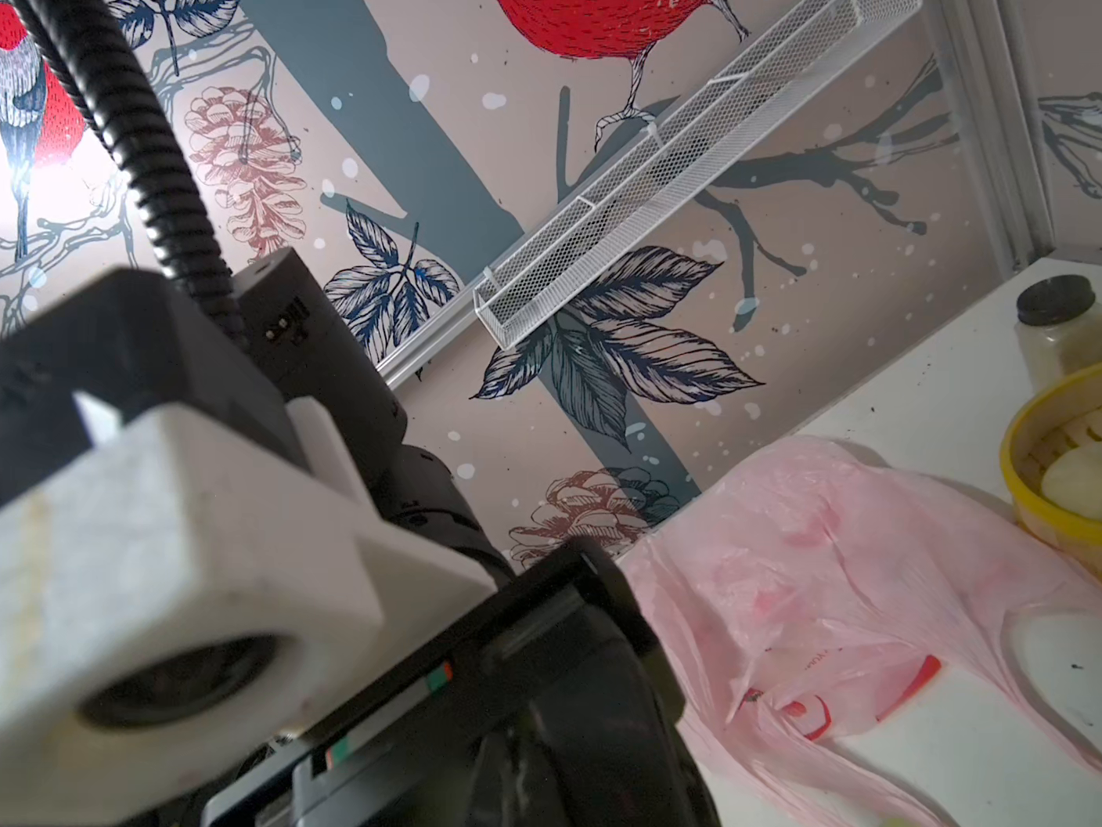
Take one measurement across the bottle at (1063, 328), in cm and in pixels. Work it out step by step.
Actual span ≈ 7.2 cm
Opposite edges: (1047, 279), (1077, 370)
Apparent span = sqrt((1077 - 1047)^2 + (370 - 279)^2) = 96 px
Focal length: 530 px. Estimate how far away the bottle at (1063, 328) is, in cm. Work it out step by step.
Depth = focal length * actual span / apparent span = 530 * 7.2 / 96 = 39.8 cm
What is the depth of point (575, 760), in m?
0.091
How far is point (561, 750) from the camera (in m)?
0.093
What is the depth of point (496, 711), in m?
0.103
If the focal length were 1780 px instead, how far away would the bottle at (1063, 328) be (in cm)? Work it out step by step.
Depth = focal length * actual span / apparent span = 1780 * 7.2 / 96 = 133.5 cm
